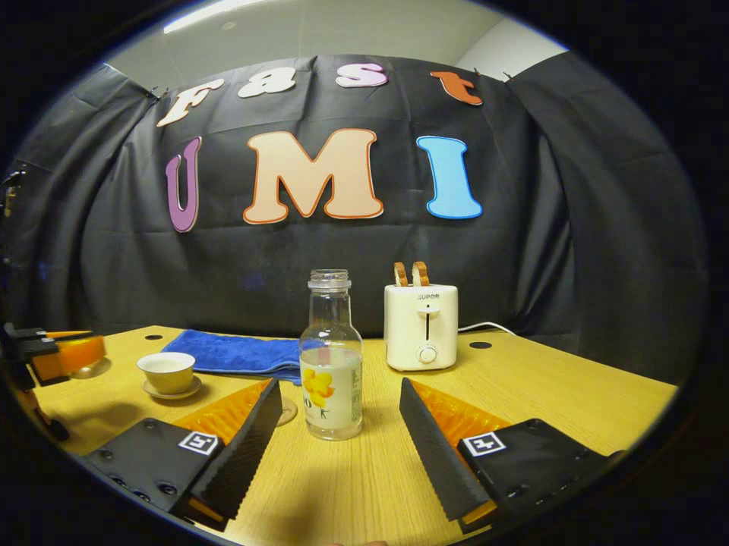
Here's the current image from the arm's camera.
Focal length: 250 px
more distant: pixel column 232, row 375 or pixel column 490, row 267:
Pixel column 490, row 267
depth reading for pixel column 440, row 221:
63.4 cm
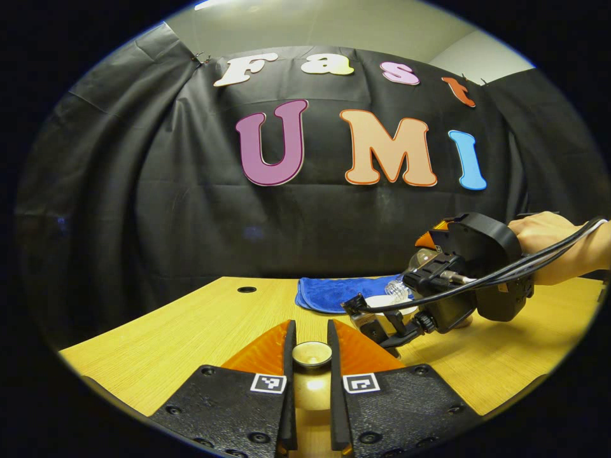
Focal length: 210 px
depth reading for pixel column 414, row 111:
60.2 cm
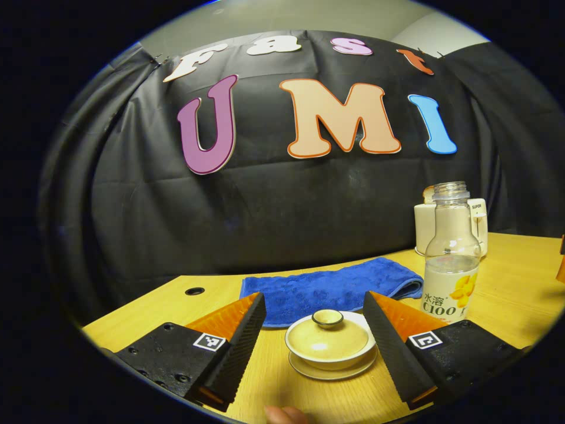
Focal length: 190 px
depth reading for pixel column 205, row 237:
50.3 cm
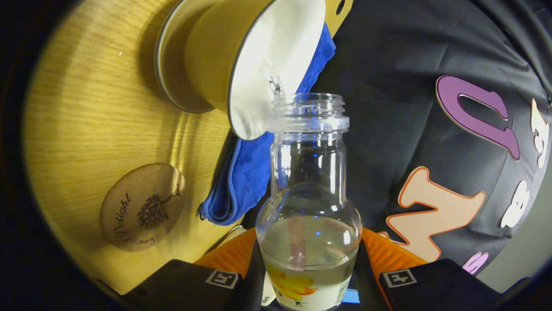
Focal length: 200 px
depth reading for pixel column 396, row 39:
36.3 cm
